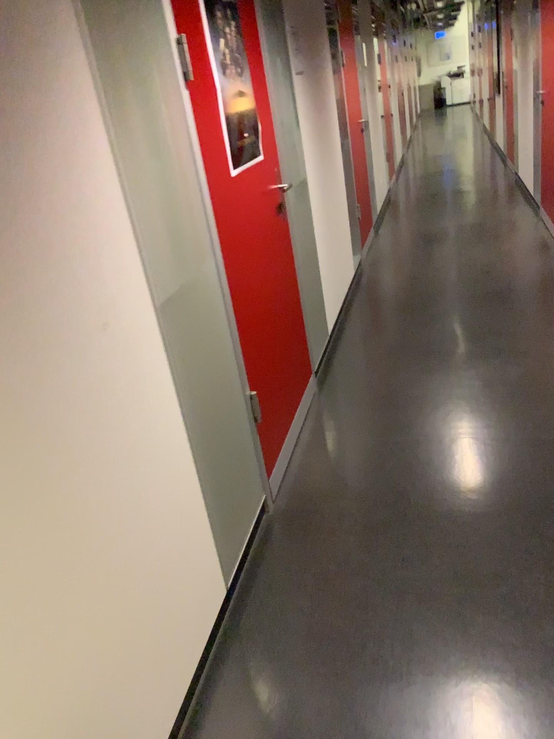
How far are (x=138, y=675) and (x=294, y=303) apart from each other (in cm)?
189

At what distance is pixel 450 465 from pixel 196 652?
1.24 meters

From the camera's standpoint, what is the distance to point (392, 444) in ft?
8.62

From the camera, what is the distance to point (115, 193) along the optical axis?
4.51 ft

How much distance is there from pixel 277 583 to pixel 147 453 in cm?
79

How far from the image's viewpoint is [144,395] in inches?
57.5

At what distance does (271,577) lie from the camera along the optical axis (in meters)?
2.02

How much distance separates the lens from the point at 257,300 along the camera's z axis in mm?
2410

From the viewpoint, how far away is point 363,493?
2.35 meters

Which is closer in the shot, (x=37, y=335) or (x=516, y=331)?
(x=37, y=335)

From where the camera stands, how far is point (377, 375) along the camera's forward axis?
129 inches

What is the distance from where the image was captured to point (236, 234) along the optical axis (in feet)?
7.21

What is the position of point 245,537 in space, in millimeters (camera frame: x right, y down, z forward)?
(-106, 611, 2137)

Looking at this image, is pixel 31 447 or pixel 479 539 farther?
pixel 479 539

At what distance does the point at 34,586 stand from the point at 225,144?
5.13 feet

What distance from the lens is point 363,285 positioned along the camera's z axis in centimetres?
480

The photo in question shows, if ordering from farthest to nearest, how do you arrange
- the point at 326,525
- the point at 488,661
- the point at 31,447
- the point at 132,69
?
1. the point at 326,525
2. the point at 488,661
3. the point at 132,69
4. the point at 31,447

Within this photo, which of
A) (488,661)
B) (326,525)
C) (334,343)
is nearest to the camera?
(488,661)

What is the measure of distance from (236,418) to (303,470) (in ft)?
1.81

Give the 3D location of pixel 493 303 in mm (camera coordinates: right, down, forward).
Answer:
(1395, -373, 3930)

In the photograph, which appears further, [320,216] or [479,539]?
[320,216]

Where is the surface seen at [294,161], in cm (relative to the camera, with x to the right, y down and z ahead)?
(9, -99, 305)

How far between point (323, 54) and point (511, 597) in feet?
11.5
